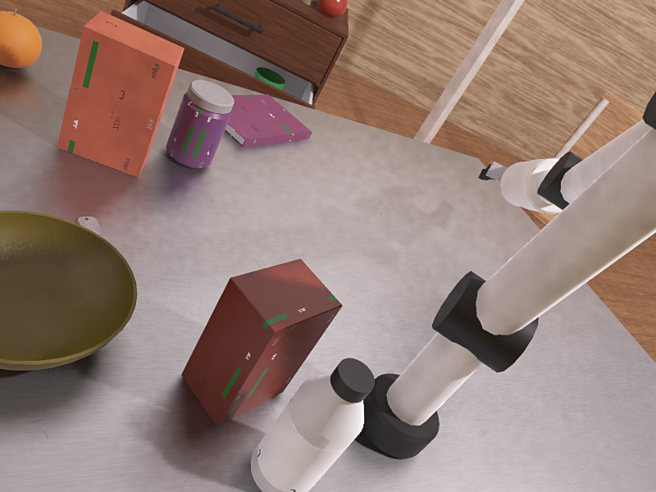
For this image, determine the depth of the box near column 258, row 338. Reply in plain English.
The range from the camera to the box near column 258, row 338 is 415 millimeters.
I'm wondering how far the bottle near column 313, row 429 is from the box near column 258, row 338. Reply in plain English.
Going straight from the box near column 258, row 338 to the bottle near column 313, row 429 covers 78 millimeters.
Find the distance between the book near column 263, row 121 and the camera. Reply in plain English.
In this image, the depth of the book near column 263, row 121 is roughly 927 millimeters.
Compute the norm of the vector from the book near column 263, row 121 to the point at column 366, row 243. Reply in plain English.
The segment joining the book near column 263, row 121 and the point at column 366, row 243 has a length of 290 millimeters.
Depth-wise, the point at column 366, row 243 or the bottle near column 313, row 429: which comes first? Reply in plain English.
Between the point at column 366, row 243 and the bottle near column 313, row 429, the one more in the foreground is the bottle near column 313, row 429.
Given the point at column 473, row 479 and the point at column 316, row 406, return the one farther from the camera. Reply in plain English.
Of the point at column 473, row 479 and the point at column 316, row 406, the one with the larger depth is the point at column 473, row 479.
